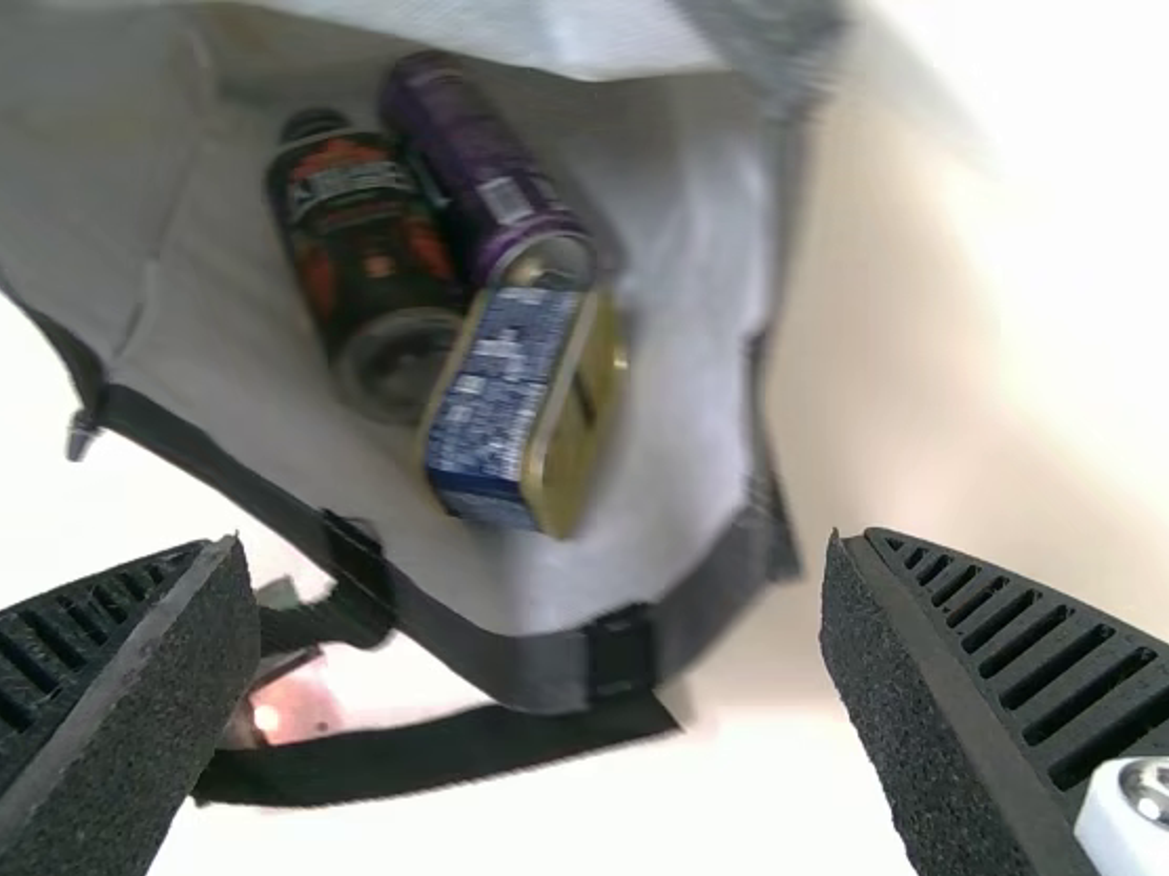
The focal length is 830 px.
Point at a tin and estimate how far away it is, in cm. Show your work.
Position in the image: (535, 377)
Edges: (485, 521), (560, 292)
Size in the image = sqrt((560 - 485)^2 + (521 - 292)^2) = 241 px
Actual size ≈ 9.3 cm
Depth = focal length * actual size / size in the image = 830 * 9.3 / 241 = 32.0 cm
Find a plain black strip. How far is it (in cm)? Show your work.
Position in the image: (478, 744)
Edges: (428, 722), (439, 786)
Size in the image = sqrt((439 - 428)^2 + (786 - 722)^2) = 65 px
Actual size ≈ 2.2 cm
Depth = focal length * actual size / size in the image = 830 * 2.2 / 65 = 28.1 cm
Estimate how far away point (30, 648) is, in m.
0.084
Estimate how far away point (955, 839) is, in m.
0.074
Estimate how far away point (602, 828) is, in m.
0.272
